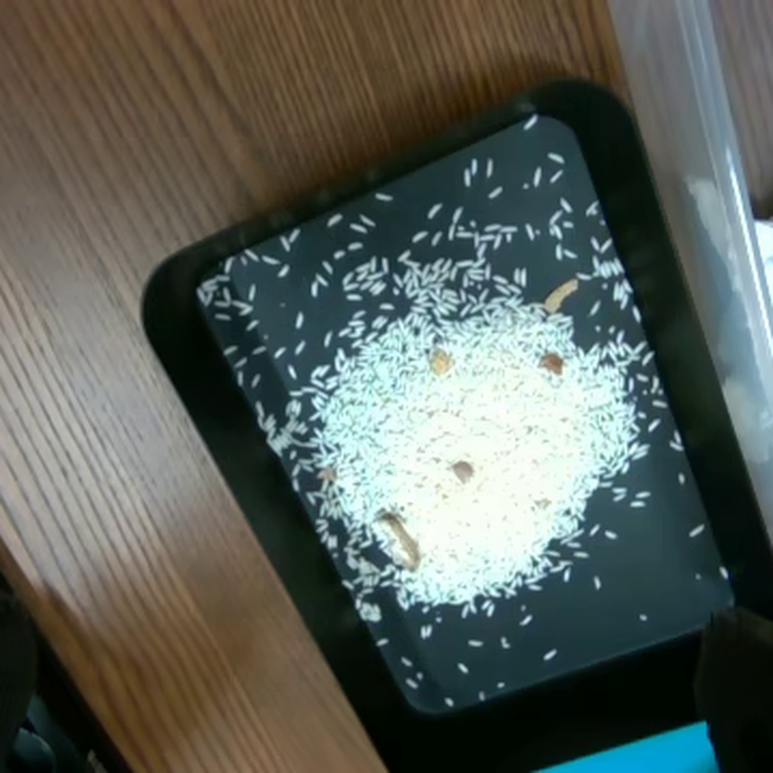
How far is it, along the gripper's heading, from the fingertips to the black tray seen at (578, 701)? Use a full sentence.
Depth-wise, along the approach, the black tray seen at (578, 701) lies in front of the fingers by 16.4 centimetres.

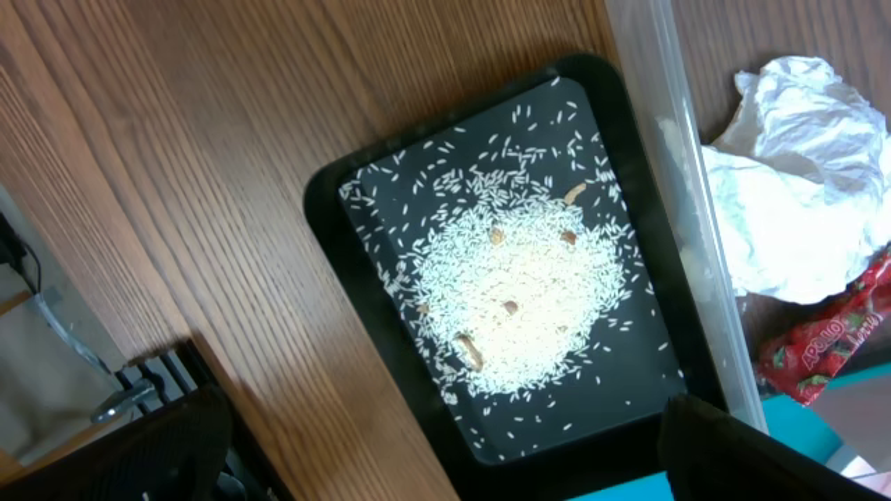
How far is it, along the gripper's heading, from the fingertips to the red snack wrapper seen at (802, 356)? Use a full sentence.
Depth-wise, along the approach, the red snack wrapper seen at (802, 356) lies in front of the fingers by 15.1 centimetres.

